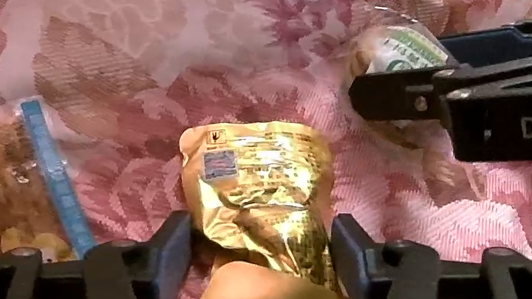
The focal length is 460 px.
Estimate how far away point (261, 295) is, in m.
0.12
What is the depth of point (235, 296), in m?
0.12
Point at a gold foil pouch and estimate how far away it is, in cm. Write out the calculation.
Position in the image: (256, 183)
Endpoints: (189, 208), (327, 204)
Apparent span = √((327 - 189)² + (208 - 204)²) = 138 px
Actual span ≈ 4.4 cm
Depth = focal length · actual span / apparent span = 460 · 4.4 / 138 = 14.7 cm
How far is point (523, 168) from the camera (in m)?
0.19
